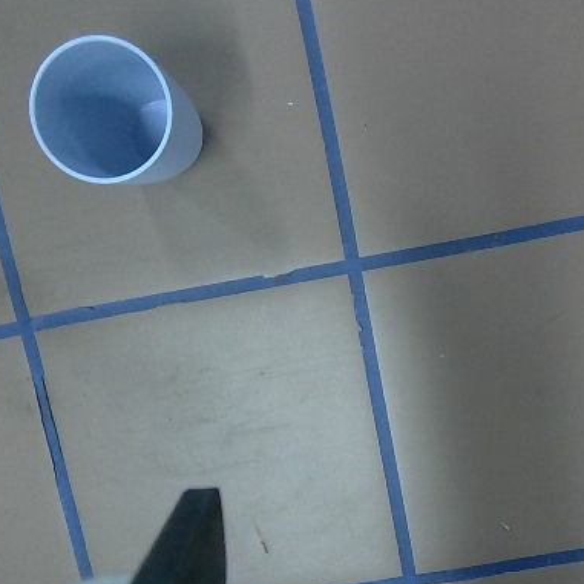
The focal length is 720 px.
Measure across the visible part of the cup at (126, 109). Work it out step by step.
True span ≈ 9.0 cm
Endpoints: (29, 109), (193, 109)
Apparent span = 193 − 29 = 164 px
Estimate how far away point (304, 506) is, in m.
0.53
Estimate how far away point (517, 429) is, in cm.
51.1
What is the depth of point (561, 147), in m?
0.48
